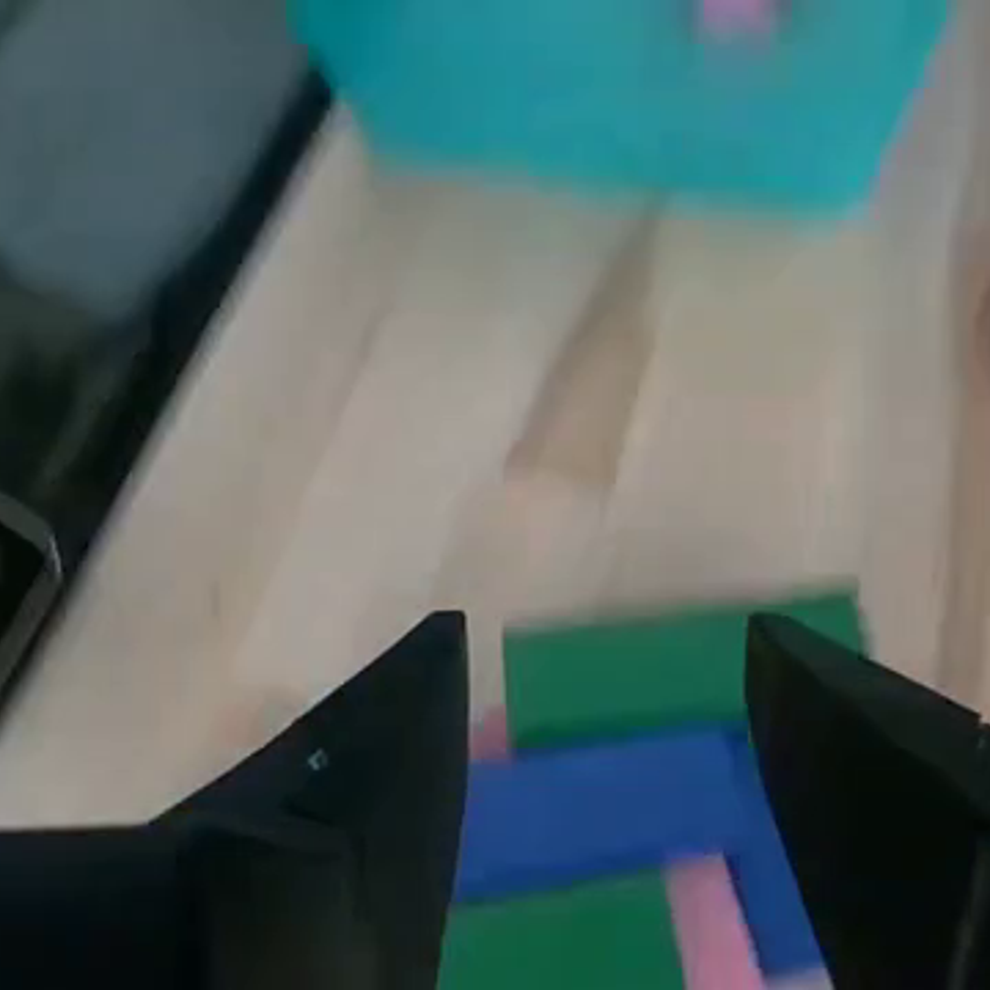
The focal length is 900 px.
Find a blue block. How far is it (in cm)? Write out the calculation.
Position in the image: (587, 812)
Opposite edges: (582, 748), (603, 873)
Span in the image = √((603 - 582)² + (873 - 748)²) = 127 px
Real span ≈ 2.3 cm
Depth = focal length · real span / span in the image = 900 · 2.3 / 127 = 16.3 cm
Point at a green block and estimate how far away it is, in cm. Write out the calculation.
Position in the image: (628, 675)
Opposite edges: (677, 610), (691, 722)
Span in the image = √((691 - 677)² + (722 - 610)²) = 113 px
Real span ≈ 2.3 cm
Depth = focal length · real span / span in the image = 900 · 2.3 / 113 = 18.3 cm
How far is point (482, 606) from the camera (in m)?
0.222
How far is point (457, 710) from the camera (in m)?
0.089
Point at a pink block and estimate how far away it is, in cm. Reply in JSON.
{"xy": [713, 936], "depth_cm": 16.6}
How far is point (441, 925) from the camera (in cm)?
8.8
